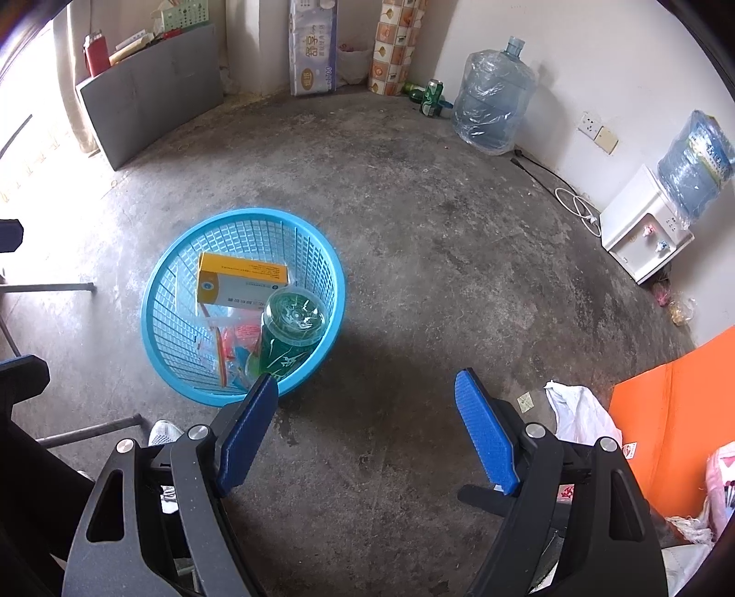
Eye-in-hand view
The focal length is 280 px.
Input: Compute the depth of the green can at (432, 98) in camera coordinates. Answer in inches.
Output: 34.0 in
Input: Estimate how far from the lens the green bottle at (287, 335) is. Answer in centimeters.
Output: 27.2 cm
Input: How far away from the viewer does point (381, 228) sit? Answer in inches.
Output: 24.8 in
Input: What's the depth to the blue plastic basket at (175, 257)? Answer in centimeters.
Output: 30.3 cm
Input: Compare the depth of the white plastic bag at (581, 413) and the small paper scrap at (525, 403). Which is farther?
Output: the small paper scrap
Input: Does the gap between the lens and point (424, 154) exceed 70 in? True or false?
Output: false
